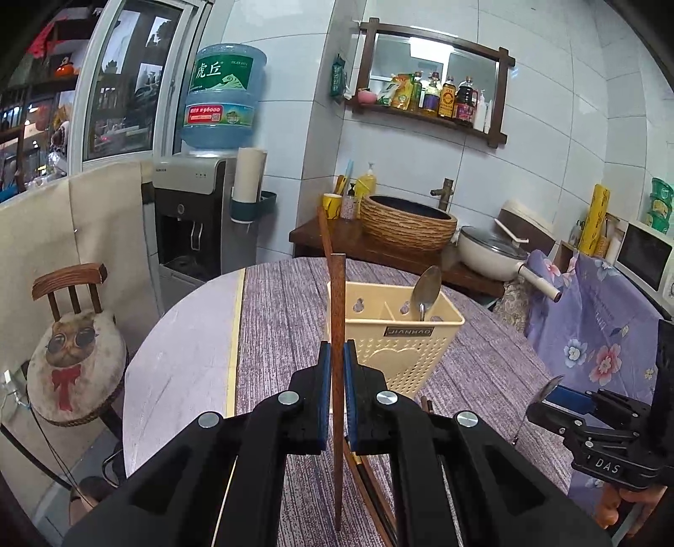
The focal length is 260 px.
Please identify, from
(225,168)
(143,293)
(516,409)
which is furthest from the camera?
(143,293)

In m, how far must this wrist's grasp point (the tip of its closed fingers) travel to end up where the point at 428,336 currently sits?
0.149

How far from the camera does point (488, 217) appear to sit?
1.079 metres

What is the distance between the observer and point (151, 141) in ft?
2.167

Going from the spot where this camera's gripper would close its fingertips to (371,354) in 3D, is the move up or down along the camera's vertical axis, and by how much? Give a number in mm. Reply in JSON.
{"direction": "down", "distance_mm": 37}

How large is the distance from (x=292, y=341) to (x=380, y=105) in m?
1.045

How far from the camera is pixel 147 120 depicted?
61.2cm

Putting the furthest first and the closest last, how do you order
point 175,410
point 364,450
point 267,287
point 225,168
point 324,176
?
point 324,176, point 225,168, point 267,287, point 175,410, point 364,450

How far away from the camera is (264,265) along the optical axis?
61.0 cm

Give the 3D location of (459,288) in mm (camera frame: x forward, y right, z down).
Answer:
(813, 416, 22)

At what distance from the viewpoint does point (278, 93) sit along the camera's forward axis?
731 millimetres

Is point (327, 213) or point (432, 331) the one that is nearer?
point (432, 331)

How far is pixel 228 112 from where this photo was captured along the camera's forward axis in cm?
61.6

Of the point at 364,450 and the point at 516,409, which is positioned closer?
the point at 364,450

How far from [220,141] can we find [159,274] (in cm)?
56.3

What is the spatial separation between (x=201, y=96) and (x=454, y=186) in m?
1.103

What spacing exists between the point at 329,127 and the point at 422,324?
0.997 m

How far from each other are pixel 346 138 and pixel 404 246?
2.127 feet

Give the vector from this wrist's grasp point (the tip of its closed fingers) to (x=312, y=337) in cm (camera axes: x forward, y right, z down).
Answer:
(28.8, -4.1, 5.5)

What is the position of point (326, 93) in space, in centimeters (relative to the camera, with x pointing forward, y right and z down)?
(79.0, -4.2, -71.8)

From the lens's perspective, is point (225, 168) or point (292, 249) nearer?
point (225, 168)

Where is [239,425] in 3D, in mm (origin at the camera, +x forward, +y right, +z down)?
(65, -29, 43)

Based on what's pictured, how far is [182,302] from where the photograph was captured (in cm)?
42.4

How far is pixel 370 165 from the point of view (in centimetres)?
109.8

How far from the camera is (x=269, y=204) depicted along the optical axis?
82.9 centimetres

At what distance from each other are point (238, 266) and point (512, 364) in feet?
2.980

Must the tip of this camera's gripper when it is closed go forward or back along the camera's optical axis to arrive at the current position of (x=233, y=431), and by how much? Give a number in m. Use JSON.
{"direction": "back", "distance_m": 0.068}
